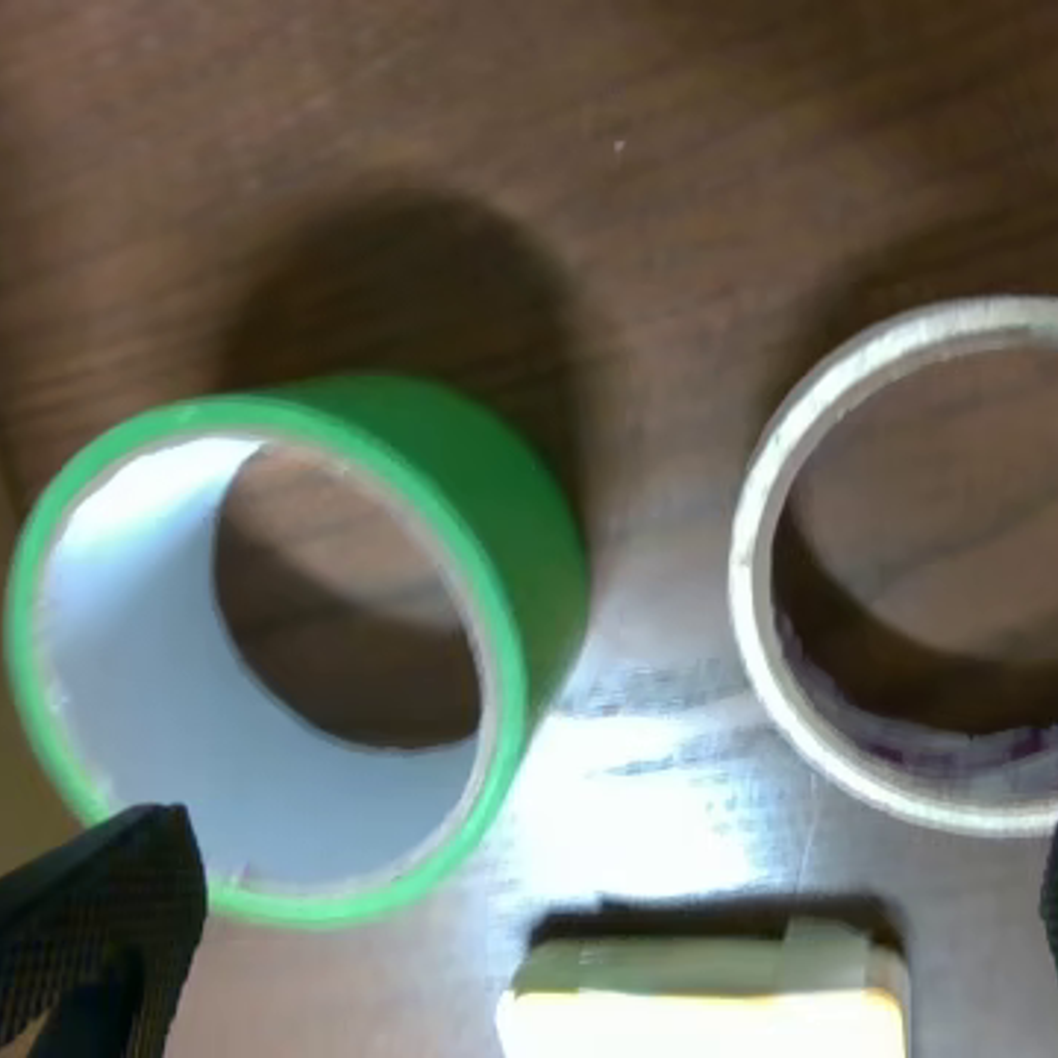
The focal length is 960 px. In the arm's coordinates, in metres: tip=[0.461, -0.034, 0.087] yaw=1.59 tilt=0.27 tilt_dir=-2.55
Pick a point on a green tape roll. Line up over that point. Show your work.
Green tape roll: pixel (342, 824)
Going straight down, the gripper lands at: (693, 605)
Offset right in the picture: about -0.064 m
Offset up in the picture: about -0.039 m
Picture right, in the arm's axes = (cos(yaw), sin(yaw)) = (cos(1.59), sin(1.59)) = (-0.019, 1.000)
Picture up, in the arm's axes = (-sin(yaw), cos(yaw)) = (-1.000, -0.019)
Move = offset right * picture right + offset up * picture up = -0.064 * (-0.019, 1.000) + (-0.039) * (-1.000, -0.019) = (0.040, -0.063) m
Goal = tip + move = (0.461, -0.034) + (0.040, -0.063) = (0.501, -0.097) m
Distance to move = sqrt(0.040^2 + (-0.063)^2) = 0.075 m
Already lined up (within 0.02 m)? 0.075 >= 0.02, so no
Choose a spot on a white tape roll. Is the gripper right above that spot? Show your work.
White tape roll: pixel (994, 783)
Going straight down, the gripper lands at: (693, 605)
Offset right in the picture: about 0.057 m
Offset up in the picture: about -0.026 m
Picture right, in the arm's axes = (cos(yaw), sin(yaw)) = (cos(1.59), sin(1.59)) = (-0.019, 1.000)
Picture up, in the arm's axes = (-sin(yaw), cos(yaw)) = (-1.000, -0.019)
Move = offset right * picture right + offset up * picture up = 0.057 * (-0.019, 1.000) + (-0.026) * (-1.000, -0.019) = (0.025, 0.057) m
Goal = tip + move = (0.461, -0.034) + (0.025, 0.057) = (0.486, 0.023) m
Distance to move = sqrt(0.025^2 + 0.057^2) = 0.062 m
Lined up (within 0.02 m)? 0.062 >= 0.02, so no
